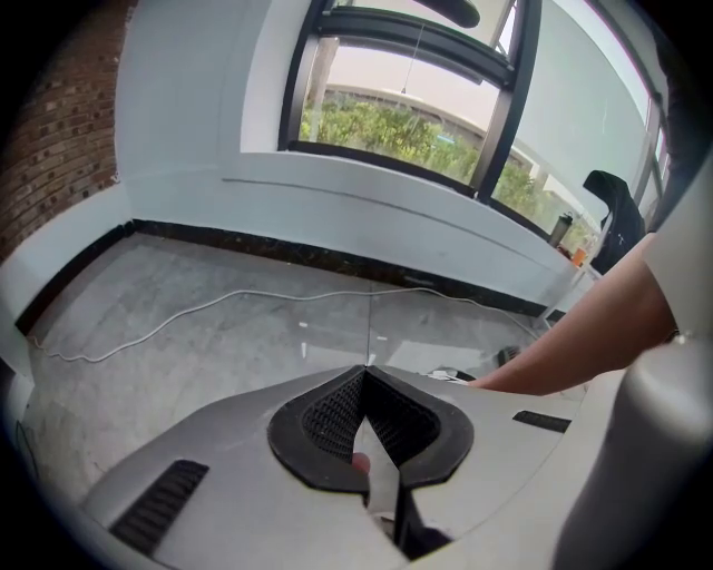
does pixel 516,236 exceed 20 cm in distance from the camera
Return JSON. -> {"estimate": true}
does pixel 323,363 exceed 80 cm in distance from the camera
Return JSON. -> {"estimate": false}
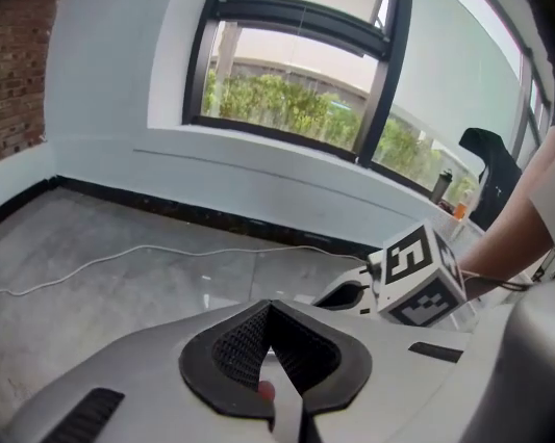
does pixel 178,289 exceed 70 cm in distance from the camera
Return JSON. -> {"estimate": false}
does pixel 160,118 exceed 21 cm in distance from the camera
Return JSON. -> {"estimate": true}
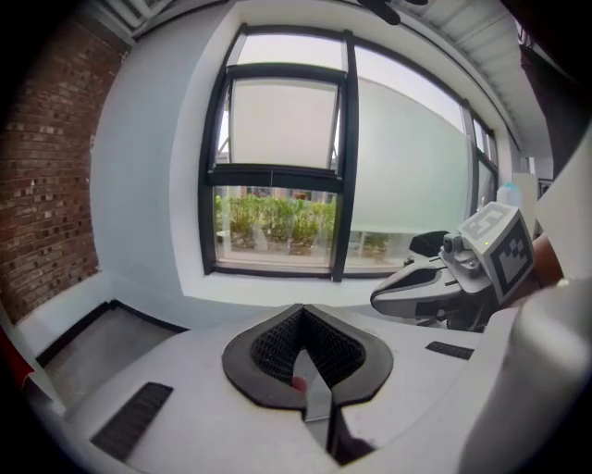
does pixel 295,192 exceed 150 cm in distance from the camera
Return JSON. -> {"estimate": false}
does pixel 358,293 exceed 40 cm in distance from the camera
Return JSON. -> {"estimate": true}
